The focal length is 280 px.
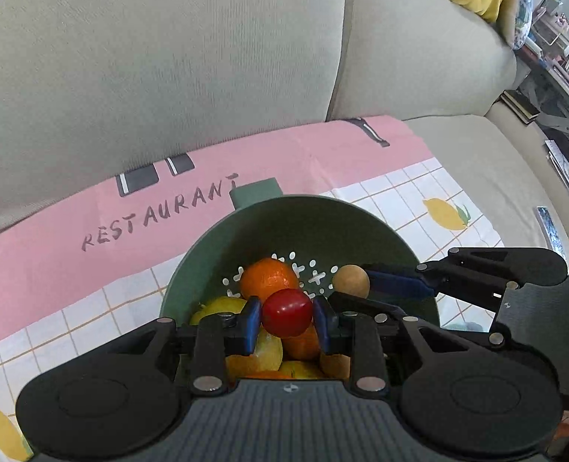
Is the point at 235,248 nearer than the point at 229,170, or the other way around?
the point at 235,248

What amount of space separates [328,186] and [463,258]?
0.172m

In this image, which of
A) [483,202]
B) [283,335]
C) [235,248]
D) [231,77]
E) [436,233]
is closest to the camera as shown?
[283,335]

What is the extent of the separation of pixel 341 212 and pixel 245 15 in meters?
0.222

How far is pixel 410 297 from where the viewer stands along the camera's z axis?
0.527ft

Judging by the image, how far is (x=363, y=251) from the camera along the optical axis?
0.703ft

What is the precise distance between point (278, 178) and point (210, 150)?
0.085 metres

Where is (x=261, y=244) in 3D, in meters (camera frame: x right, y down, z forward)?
(-0.018, 0.010, 0.208)

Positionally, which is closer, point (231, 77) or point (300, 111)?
point (231, 77)

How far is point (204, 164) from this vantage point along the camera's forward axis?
10.86 inches

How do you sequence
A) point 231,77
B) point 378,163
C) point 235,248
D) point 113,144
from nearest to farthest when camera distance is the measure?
point 235,248 → point 113,144 → point 231,77 → point 378,163

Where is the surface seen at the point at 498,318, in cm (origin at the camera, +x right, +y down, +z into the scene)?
(10.0, 4.1, 9.6)

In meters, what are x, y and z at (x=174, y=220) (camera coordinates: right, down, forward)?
(-0.099, -0.009, 0.236)

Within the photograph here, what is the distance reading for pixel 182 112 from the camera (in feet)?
0.835

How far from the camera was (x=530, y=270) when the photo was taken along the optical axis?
11.3 centimetres

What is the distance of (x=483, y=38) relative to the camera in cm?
43.2

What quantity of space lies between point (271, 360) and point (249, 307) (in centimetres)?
5.9

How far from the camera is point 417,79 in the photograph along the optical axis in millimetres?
409

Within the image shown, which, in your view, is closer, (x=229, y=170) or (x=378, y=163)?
(x=229, y=170)

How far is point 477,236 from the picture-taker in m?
0.317

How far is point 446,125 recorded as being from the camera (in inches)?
19.94

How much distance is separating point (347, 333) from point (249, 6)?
29.6 centimetres

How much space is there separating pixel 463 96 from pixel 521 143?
0.351 m
